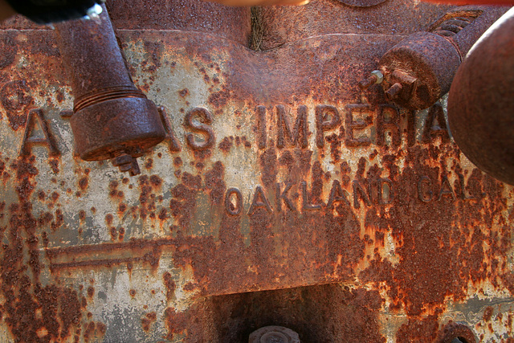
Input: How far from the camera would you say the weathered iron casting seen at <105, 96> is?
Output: 39.0 cm.
